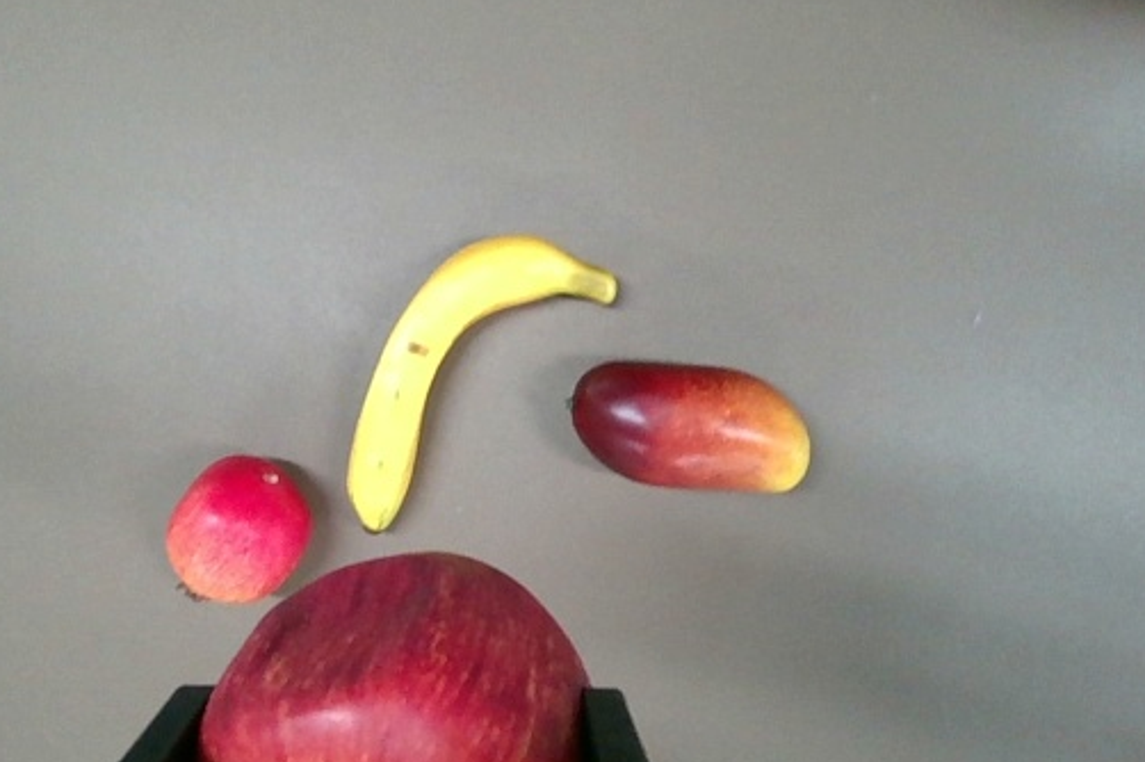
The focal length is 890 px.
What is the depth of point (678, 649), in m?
0.493
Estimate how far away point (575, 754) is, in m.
0.137
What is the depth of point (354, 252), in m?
0.507
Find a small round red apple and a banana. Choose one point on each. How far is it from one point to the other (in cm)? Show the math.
Small round red apple: pixel (240, 530), depth ≈ 45.8 cm
Banana: pixel (493, 274), depth ≈ 46.4 cm
Difference across the image ≈ 18.7 cm
Depth difference = 46.4 − 45.8 = 0.6 cm
Distance = √(difference across the image² + depth difference²) = √(18.7² + 0.6²) = 18.7 cm
